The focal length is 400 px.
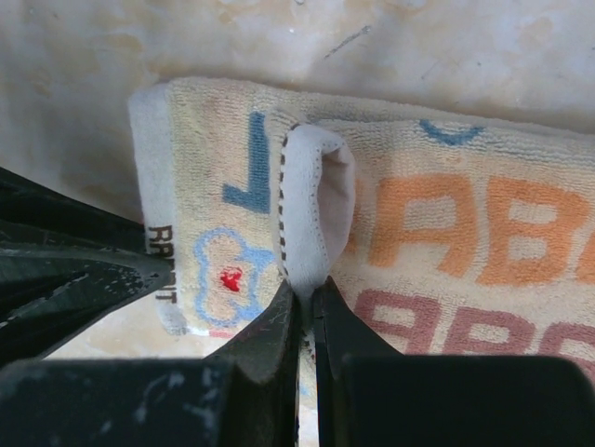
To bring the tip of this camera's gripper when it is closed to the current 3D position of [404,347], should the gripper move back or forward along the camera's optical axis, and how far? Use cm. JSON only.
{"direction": "forward", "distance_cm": 2.3}

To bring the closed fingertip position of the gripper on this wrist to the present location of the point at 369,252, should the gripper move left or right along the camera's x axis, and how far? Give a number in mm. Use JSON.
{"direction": "right", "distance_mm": 22}

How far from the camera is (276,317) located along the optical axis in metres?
0.100

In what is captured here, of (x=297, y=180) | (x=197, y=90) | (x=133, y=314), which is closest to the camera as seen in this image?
(x=297, y=180)

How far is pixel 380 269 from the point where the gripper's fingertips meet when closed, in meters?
0.029

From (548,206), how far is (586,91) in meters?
0.039

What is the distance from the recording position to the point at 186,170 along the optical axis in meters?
0.154

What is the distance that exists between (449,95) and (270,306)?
0.093m

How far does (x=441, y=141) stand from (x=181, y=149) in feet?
0.300

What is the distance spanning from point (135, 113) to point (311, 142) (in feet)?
0.224

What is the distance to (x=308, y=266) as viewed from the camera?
0.122 meters

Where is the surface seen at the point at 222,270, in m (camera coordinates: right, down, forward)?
(-0.032, 0.020, 0.177)

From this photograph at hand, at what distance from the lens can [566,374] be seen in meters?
0.032

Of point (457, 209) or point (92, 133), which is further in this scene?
point (92, 133)

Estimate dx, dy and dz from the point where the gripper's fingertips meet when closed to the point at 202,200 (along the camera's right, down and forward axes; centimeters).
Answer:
(-4.3, -3.0, 1.2)

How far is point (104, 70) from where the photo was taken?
0.515ft

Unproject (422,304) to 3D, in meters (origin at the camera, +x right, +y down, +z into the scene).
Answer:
(0.051, 0.033, 0.161)

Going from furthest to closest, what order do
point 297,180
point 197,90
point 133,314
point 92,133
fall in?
point 133,314 > point 92,133 > point 197,90 > point 297,180

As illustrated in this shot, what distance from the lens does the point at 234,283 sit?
0.590ft

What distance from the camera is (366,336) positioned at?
0.283 ft

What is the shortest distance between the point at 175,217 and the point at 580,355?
17.4 cm

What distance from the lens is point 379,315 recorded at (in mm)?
167

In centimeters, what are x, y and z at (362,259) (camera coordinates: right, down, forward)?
(2.6, 1.4, 15.6)

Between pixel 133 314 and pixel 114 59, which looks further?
pixel 133 314

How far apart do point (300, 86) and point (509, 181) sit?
7.9cm

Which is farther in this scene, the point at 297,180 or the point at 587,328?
the point at 587,328

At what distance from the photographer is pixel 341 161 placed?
127 mm
